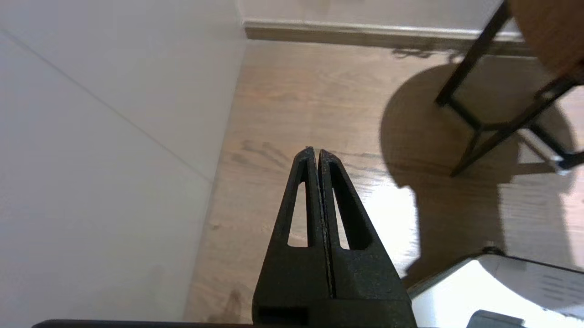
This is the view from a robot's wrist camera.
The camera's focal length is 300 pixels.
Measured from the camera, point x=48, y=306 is 0.375 metres away.
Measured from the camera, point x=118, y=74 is 0.439 metres away.
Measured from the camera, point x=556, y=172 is 0.756 metres away.
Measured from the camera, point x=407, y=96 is 0.867 metres away.
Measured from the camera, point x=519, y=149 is 0.784 metres away.
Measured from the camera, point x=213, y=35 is 0.734 metres away.
